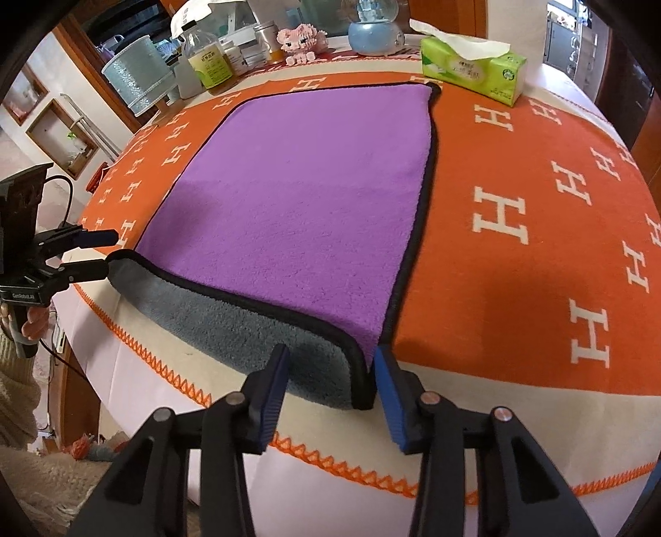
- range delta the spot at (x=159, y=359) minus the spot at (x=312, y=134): -0.048 m
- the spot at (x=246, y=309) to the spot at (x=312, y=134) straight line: 0.188 m
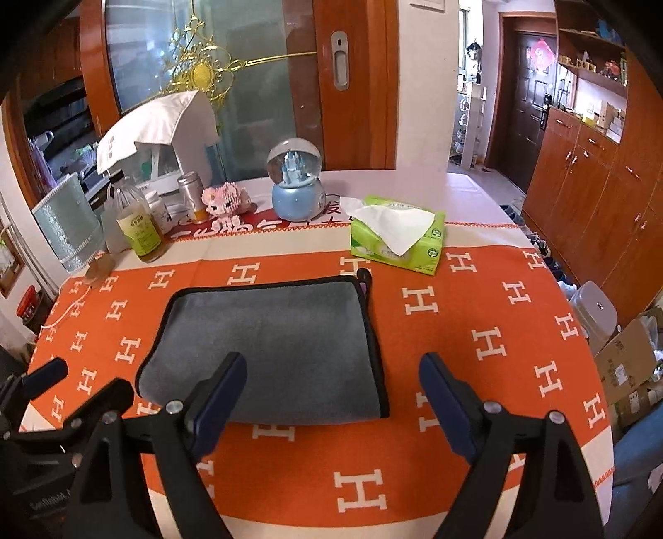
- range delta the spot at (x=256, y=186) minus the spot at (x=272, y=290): 0.254 m
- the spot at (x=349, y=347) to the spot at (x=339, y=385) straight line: 0.048 m
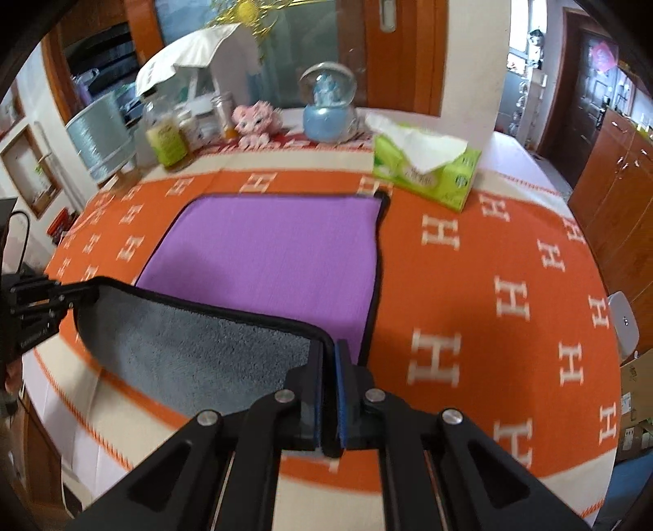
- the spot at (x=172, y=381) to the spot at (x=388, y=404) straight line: 0.180 m
